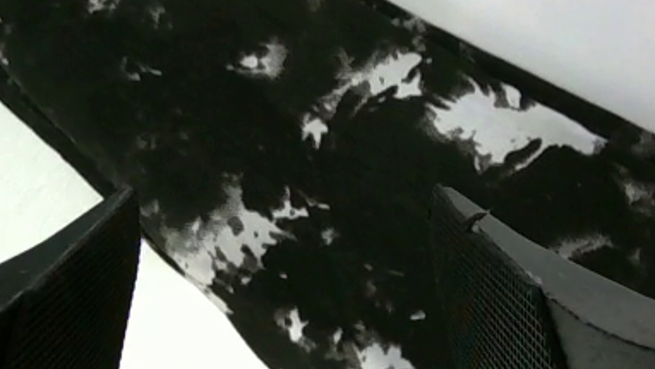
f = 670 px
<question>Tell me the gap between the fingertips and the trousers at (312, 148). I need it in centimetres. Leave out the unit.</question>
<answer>18.0</answer>
